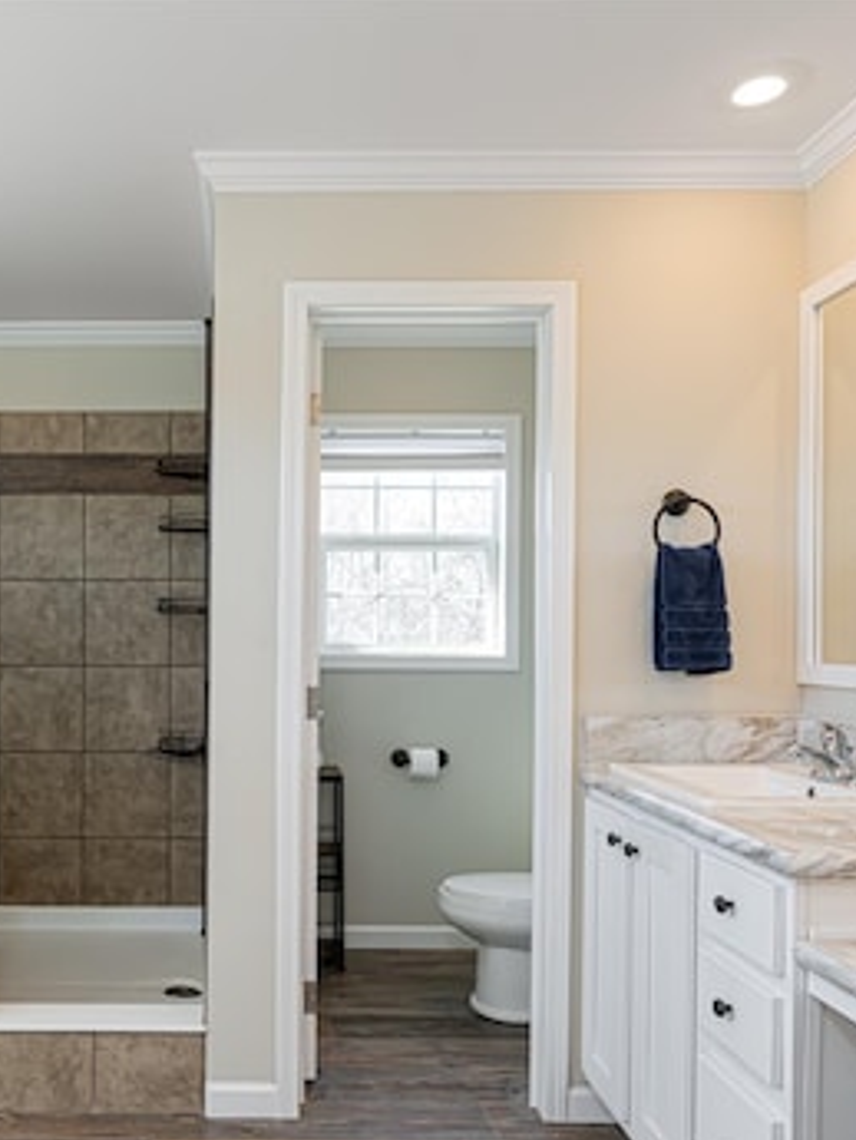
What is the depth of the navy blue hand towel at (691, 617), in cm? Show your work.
Edges: (692, 545), (691, 676)
Real span ≈ 33.3 cm
Span in pixels = √((692 - 691)² + (676 - 545)²) = 131 px
Focal length ≈ 1000 px
Distance = focal length · real span / span in pixels = 1000 · 33.3 / 131 = 254.2 cm
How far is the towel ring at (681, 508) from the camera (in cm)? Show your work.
Edges: (653, 517), (720, 517)
Real span ≈ 17.6 cm
Span in pixels = 720 - 653 = 67 px
Distance = focal length · real span / span in pixels = 1000 · 17.6 / 67 = 262.7 cm
